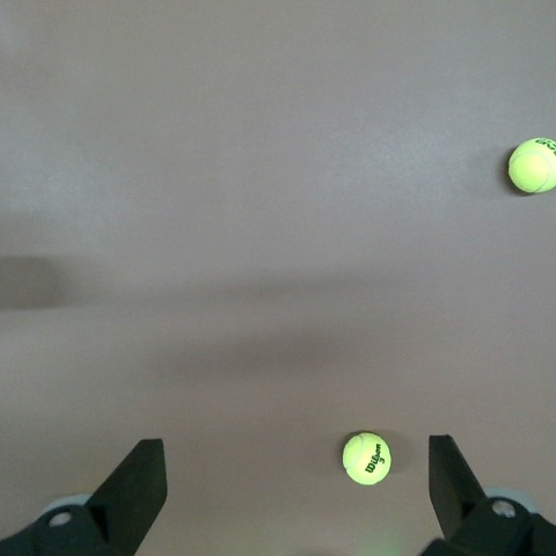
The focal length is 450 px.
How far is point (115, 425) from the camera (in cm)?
69.7
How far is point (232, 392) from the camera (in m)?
0.674
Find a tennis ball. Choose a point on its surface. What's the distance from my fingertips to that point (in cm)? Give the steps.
Where the fingertips would meet: pixel (297, 443), depth ≈ 16.4 cm
Tennis ball: pixel (366, 456), depth ≈ 61.7 cm
Ahead = object depth − fingertip depth = 61.7 − 16.4 = 45.3 cm
Right of the fingertips ≈ 6.6 cm
Down from the fingertips ≈ 18.5 cm
Straight-line distance = √(ahead² + right² + down²) = √(45.3² + 6.6² + 18.5²) = 49.4 cm
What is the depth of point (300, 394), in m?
0.667
